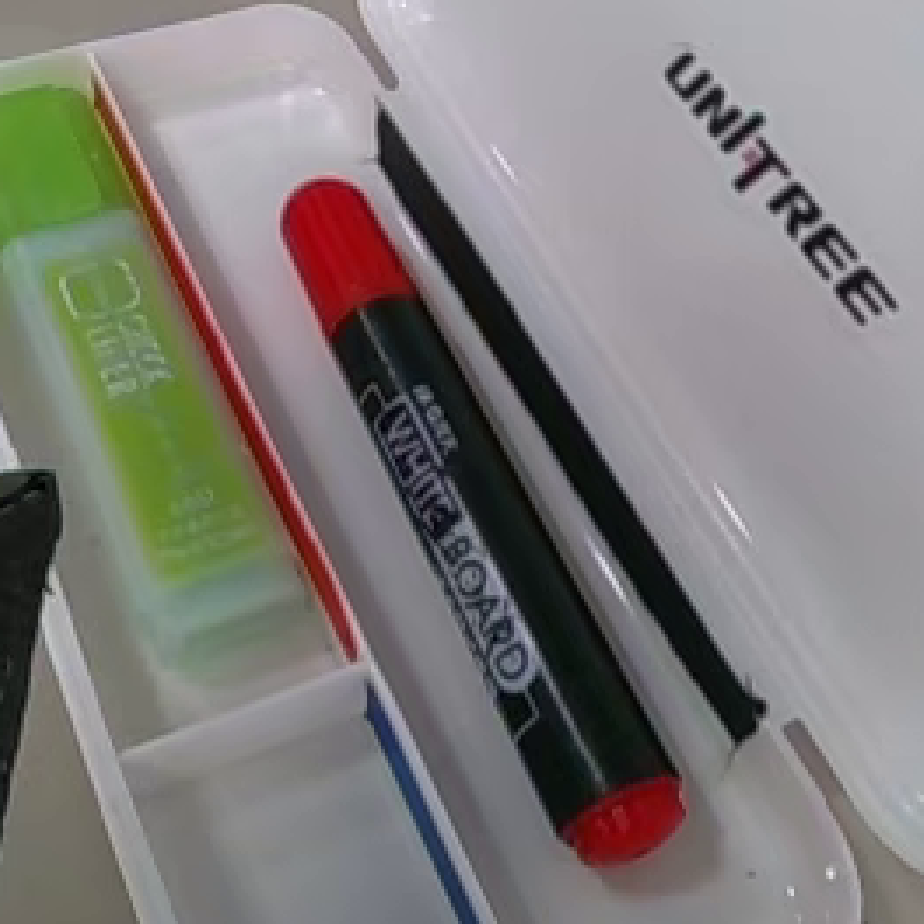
the red marker located at (474, 516) z-depth (mm): 203
the green marker located at (127, 376) depth (from camera) (mm): 215
width (the red marker located at (474, 516)) (mm): 17
